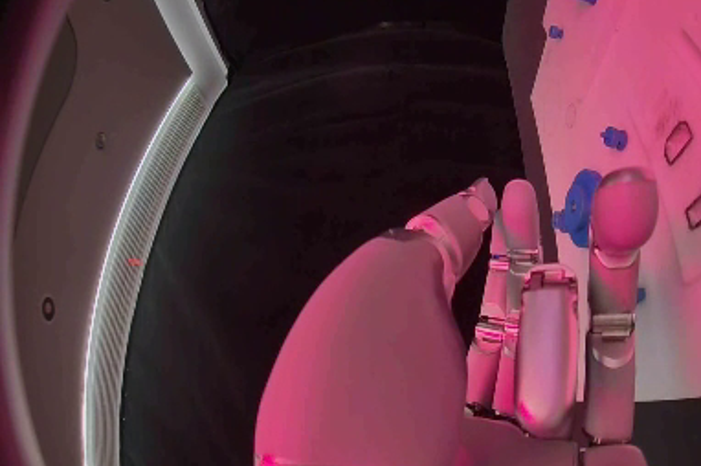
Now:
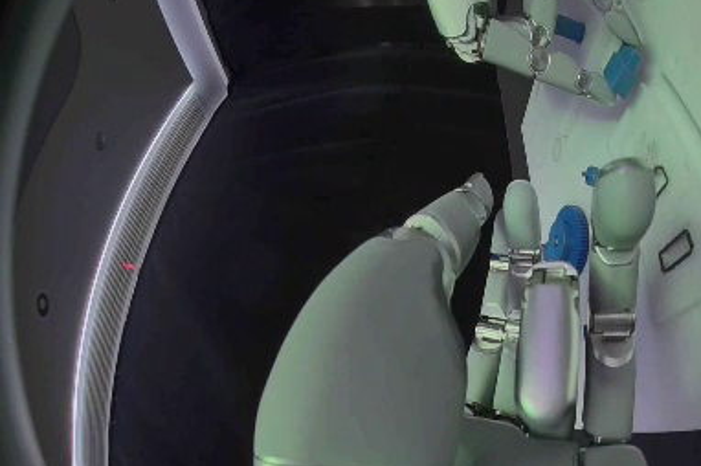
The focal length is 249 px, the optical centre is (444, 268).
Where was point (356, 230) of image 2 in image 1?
[363, 210]
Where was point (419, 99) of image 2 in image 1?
[422, 78]
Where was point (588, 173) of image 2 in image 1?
[606, 134]
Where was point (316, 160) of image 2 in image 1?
[320, 143]
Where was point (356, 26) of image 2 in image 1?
[356, 8]
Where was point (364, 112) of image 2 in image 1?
[367, 93]
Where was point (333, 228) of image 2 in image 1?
[338, 209]
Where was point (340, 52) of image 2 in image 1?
[340, 34]
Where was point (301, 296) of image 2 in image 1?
[309, 279]
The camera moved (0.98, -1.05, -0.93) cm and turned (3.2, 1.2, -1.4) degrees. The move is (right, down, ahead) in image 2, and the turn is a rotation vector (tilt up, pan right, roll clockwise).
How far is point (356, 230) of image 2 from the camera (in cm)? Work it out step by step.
In image 1: (363, 210)
Lens distortion: too large to triangulate
Estimated depth ≈ 67.7 cm
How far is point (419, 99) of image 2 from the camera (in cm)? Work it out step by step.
In image 1: (422, 78)
Lens distortion: too large to triangulate
Estimated depth ≈ 89.6 cm
